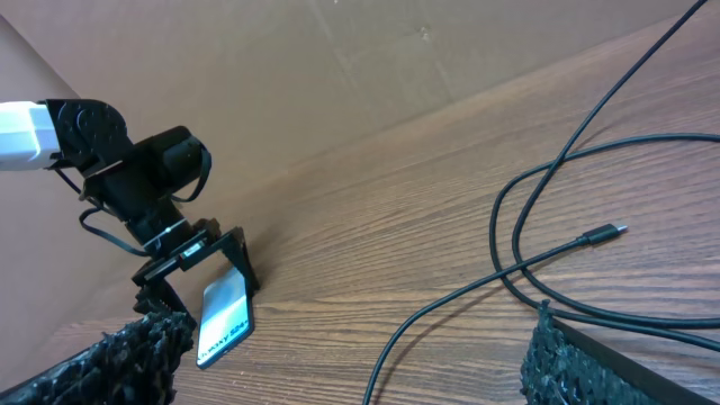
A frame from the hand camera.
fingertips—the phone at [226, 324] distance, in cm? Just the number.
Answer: 38.4
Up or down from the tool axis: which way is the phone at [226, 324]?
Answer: down
